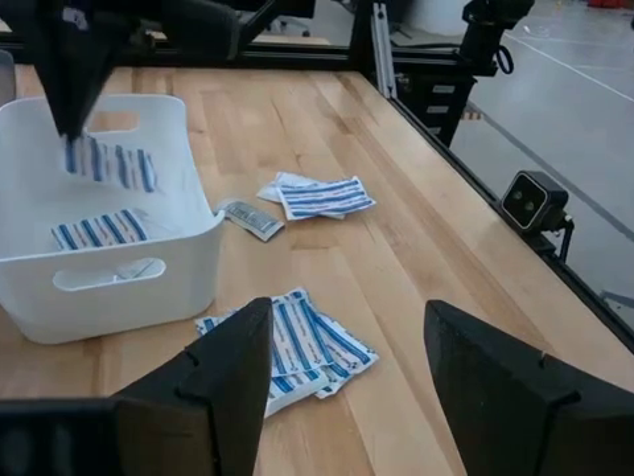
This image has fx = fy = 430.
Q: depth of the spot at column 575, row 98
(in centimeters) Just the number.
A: 334
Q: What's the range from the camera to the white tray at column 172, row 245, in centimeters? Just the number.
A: 24
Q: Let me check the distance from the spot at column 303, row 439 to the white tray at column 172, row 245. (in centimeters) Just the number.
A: 13
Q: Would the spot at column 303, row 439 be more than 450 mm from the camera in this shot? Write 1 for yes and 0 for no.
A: 0
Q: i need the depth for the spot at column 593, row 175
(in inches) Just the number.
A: 95
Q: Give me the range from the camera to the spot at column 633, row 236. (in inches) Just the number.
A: 80
